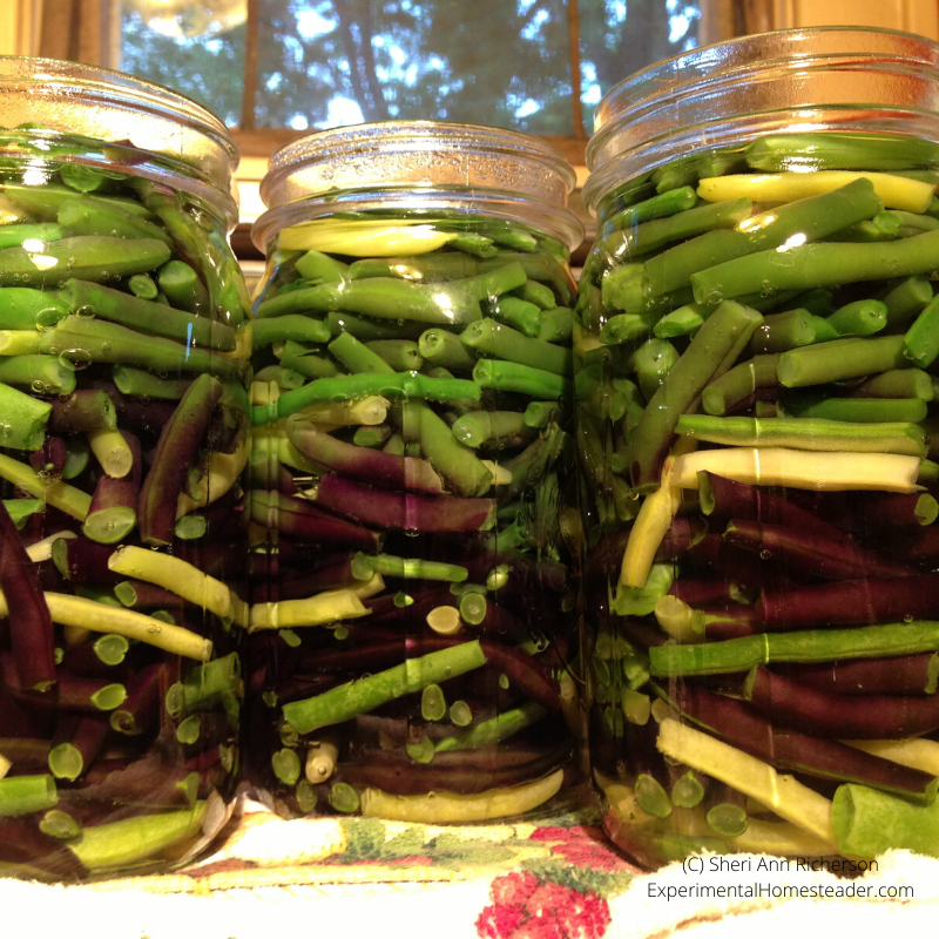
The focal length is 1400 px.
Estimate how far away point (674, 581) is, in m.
0.32
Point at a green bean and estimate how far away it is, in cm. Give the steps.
Pixel: (806, 433)
Endpoints: (675, 429), (924, 443)
Span in the image = √((924 - 675)² + (443 - 429)²) = 249 px
Physical span ≈ 5.4 cm
Depth = focal length × physical span / span in the image = 1400 × 5.4 / 249 = 30.4 cm
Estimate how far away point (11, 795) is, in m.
0.30
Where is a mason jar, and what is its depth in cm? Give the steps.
Pixel: (411, 478)
Endpoints: (411, 816), (416, 126)
Span in the image = √((416 - 411)² + (816 - 126)²) = 690 px
Physical span ≈ 17.0 cm
Depth = focal length × physical span / span in the image = 1400 × 17.0 / 690 = 34.5 cm
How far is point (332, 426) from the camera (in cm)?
34.3
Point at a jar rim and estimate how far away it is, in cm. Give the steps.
Pixel: (425, 207)
Endpoints: (268, 209), (580, 221)
Span in the image = √((580 - 268)² + (221 - 209)²) = 312 px
Physical span ≈ 8.2 cm
Depth = focal length × physical span / span in the image = 1400 × 8.2 / 312 = 36.8 cm
